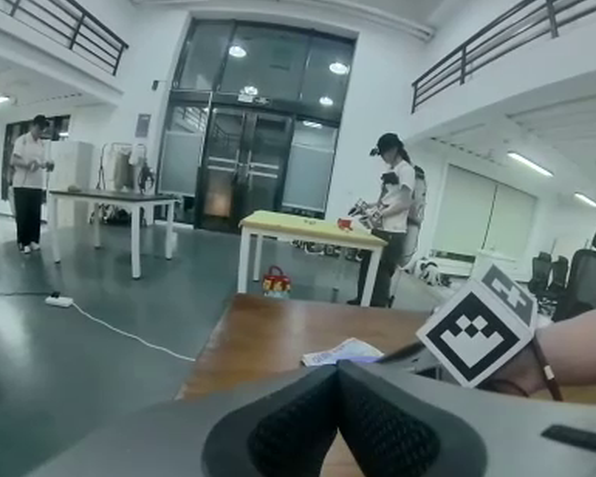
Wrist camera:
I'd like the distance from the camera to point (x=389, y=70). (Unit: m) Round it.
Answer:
It's about 3.7 m away.
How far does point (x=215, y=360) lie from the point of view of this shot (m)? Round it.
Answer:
Close to 0.3 m.
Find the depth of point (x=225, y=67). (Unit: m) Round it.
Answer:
Around 3.9 m.
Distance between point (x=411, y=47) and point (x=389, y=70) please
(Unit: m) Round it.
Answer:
Best guess: 0.8 m.
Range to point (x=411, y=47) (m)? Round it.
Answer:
Approximately 3.5 m.
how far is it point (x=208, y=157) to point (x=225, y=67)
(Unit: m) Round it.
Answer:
About 1.8 m.
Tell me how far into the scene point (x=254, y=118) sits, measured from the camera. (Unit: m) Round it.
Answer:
4.1 m from the camera.
